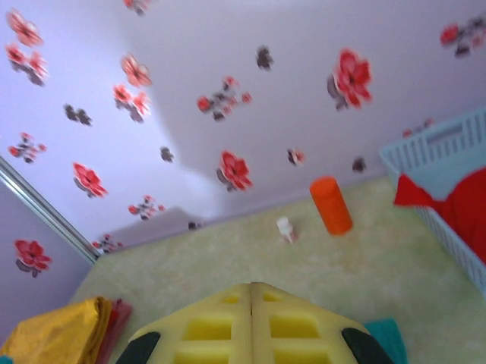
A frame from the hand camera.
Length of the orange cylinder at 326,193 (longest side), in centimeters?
~11.8 centimeters
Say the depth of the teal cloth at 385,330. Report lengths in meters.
~0.391 meters
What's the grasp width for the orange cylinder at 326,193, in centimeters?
~5.1 centimeters
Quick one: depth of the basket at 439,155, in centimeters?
~58.2 centimeters
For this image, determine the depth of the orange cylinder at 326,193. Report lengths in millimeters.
~520 millimeters
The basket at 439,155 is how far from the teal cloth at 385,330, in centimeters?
~37.2 centimeters
